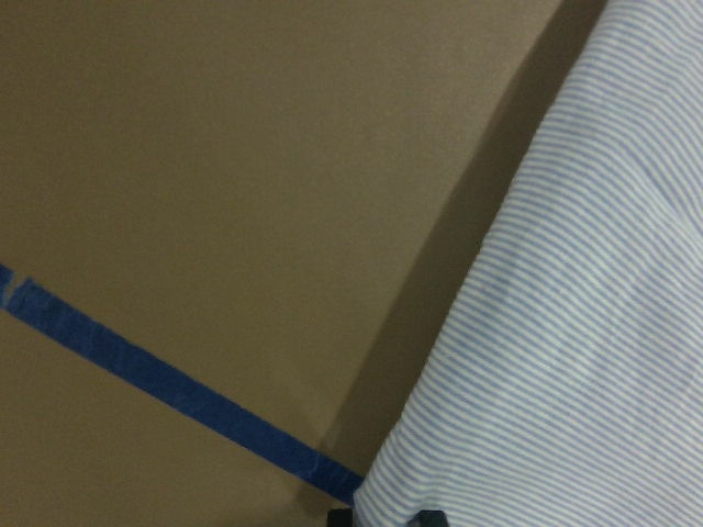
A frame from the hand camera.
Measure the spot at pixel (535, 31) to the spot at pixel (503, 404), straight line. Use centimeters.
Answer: Estimated: 11.5 cm.
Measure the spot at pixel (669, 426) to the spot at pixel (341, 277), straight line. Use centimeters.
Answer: Estimated: 12.3 cm.
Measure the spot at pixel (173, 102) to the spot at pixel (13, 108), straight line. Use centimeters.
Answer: Estimated: 3.8 cm.
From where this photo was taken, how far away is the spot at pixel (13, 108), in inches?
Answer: Depth: 4.9 in.
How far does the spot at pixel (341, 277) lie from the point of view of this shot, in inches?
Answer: 6.0 in or so.
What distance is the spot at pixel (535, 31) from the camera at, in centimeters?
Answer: 16.0 cm, roughly.
